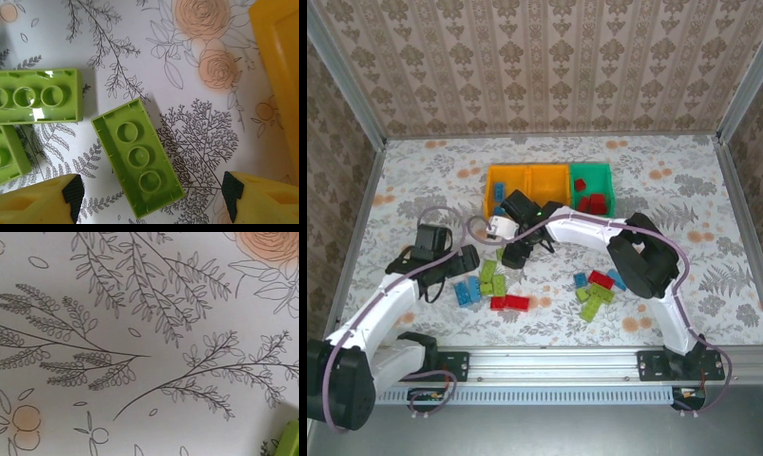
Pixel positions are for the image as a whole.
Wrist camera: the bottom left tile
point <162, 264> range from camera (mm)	159
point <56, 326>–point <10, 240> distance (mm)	38
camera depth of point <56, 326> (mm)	146
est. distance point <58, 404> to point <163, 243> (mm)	81
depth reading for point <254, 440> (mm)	162
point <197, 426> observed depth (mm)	156
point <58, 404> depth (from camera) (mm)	143
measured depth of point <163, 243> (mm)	160
